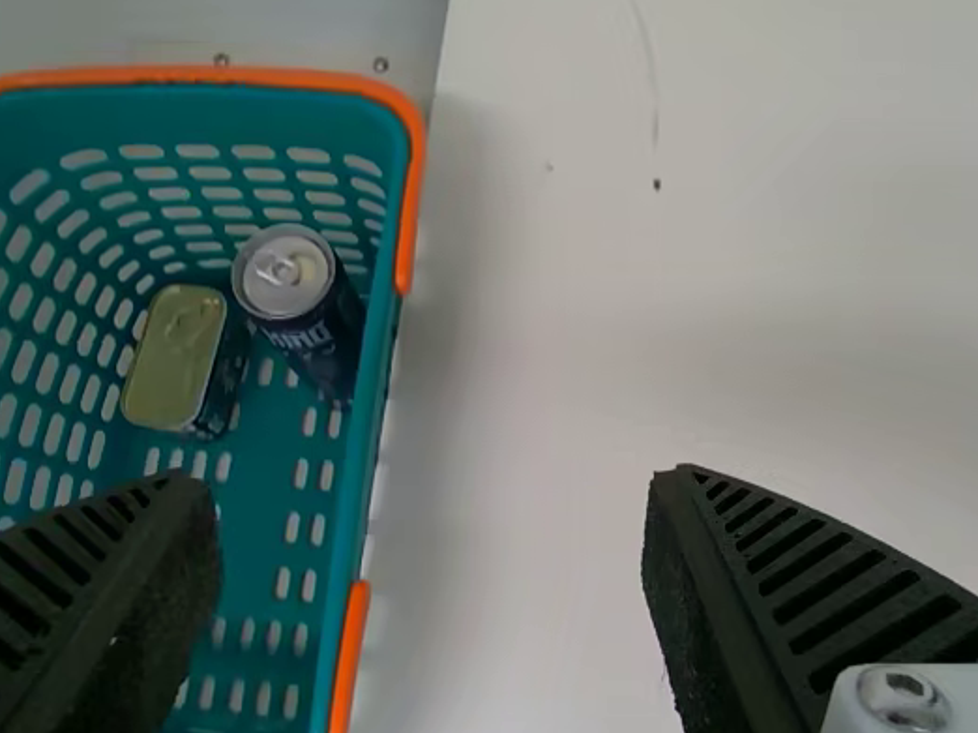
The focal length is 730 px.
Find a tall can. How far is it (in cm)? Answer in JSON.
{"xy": [291, 284], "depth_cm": 37.3}
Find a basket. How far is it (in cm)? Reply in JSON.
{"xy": [59, 194], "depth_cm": 43.3}
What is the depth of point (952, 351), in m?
0.354
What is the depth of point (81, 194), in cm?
44.2
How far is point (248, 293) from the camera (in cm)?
37.6
